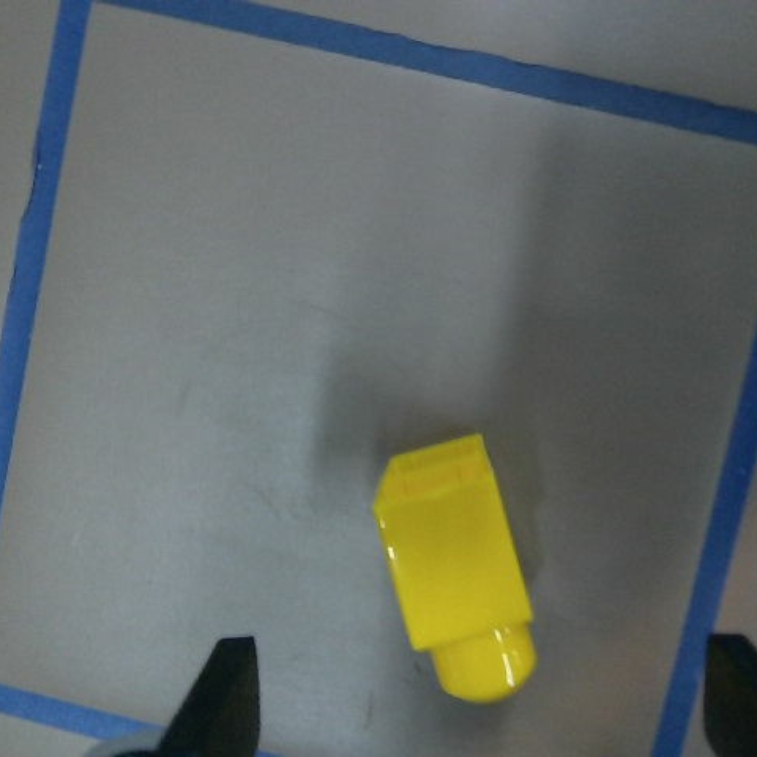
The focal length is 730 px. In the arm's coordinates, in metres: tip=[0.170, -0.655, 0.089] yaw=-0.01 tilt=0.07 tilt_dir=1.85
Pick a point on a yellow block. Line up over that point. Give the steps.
Yellow block: at (440, 511)
Spot straight below the gripper: (480, 608)
Error right in the image ≈ -0.010 m
Error up in the image ≈ 0.024 m
Image right, in the arm's axes = (cos(yaw), sin(yaw)) = (cos(-0.01), sin(-0.01)) = (1.000, -0.010)
Image up, in the arm's axes = (-sin(yaw), cos(yaw)) = (0.010, 1.000)
Move = error right × image right + error up × image up = -0.010 × (1.000, -0.010) + 0.024 × (0.010, 1.000) = (-0.010, 0.024) m
New position = tip + move = (0.170, -0.655) + (-0.010, 0.024) = (0.160, -0.631) m
Length of the move = √((-0.010)² + 0.024²) = 0.026 m
Lined up before moving (within 0.02 m)? 0.026 ≥ 0.02, so no
